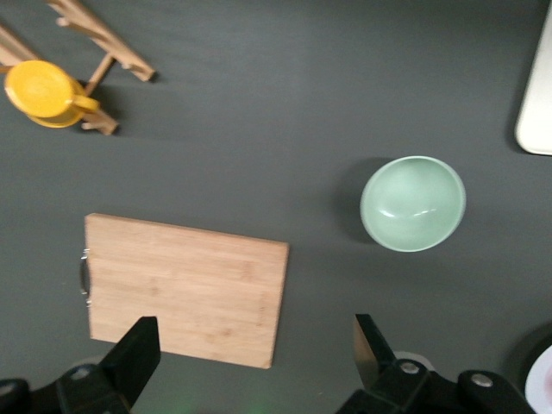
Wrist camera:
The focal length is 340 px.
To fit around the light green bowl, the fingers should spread 5 inches.
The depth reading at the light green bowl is 19 inches.
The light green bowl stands 2 inches high.
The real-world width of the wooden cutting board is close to 13 inches.
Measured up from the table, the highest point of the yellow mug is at 5 inches.
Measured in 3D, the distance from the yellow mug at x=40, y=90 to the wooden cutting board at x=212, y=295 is 15 inches.
